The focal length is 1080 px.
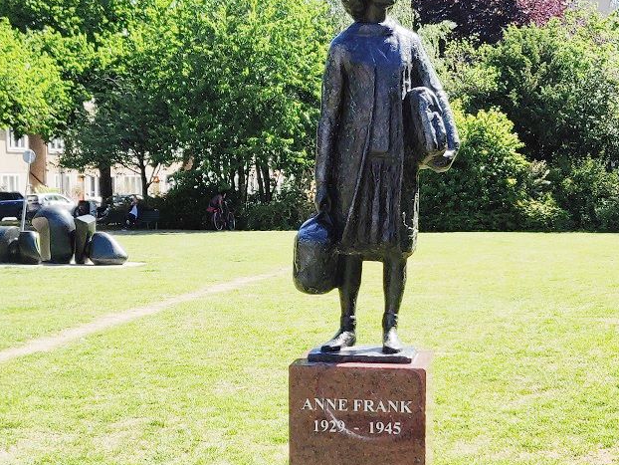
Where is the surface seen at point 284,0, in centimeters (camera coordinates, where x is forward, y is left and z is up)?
(3933, 93, 840)

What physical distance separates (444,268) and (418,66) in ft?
55.6

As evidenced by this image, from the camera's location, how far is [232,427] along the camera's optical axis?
28.9ft

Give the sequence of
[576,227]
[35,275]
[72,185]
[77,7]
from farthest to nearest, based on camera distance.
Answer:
1. [72,185]
2. [77,7]
3. [576,227]
4. [35,275]

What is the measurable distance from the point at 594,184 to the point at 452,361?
91.0 feet

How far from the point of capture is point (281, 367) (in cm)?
1127

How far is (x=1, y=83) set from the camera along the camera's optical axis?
43.2 meters

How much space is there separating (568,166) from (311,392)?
35192 mm

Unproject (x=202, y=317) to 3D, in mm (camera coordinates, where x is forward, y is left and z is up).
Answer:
(15076, 1505, -1190)

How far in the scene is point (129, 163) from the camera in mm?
45246

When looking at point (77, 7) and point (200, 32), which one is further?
point (77, 7)

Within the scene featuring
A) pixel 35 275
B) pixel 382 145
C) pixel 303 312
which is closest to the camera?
pixel 382 145

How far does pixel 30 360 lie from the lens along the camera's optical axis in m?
11.8

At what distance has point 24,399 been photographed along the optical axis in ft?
32.5

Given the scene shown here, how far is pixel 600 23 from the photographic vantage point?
4472cm

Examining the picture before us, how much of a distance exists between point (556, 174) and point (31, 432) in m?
32.0

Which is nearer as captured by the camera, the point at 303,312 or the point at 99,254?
the point at 303,312

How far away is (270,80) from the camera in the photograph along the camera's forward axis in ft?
126

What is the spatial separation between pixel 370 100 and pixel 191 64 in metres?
34.9

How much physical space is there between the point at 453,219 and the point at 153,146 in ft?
40.6

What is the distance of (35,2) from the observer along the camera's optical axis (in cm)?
5119

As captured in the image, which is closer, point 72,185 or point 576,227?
point 576,227

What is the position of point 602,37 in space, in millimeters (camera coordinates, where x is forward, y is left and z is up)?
(43562, -11660, 7756)
